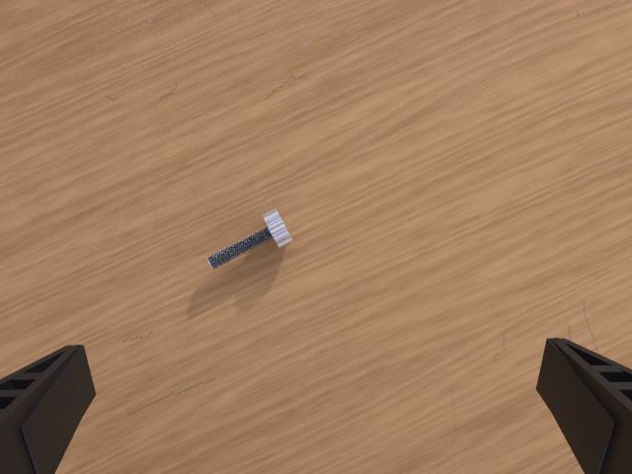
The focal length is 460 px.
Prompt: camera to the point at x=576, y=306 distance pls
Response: 158 millimetres

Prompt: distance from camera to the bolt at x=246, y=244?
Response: 147 millimetres

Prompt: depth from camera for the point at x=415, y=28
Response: 162 millimetres

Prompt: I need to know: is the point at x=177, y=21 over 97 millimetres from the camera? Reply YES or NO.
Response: YES

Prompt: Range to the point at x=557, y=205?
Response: 160 millimetres

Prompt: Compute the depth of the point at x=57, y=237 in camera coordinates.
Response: 153 millimetres

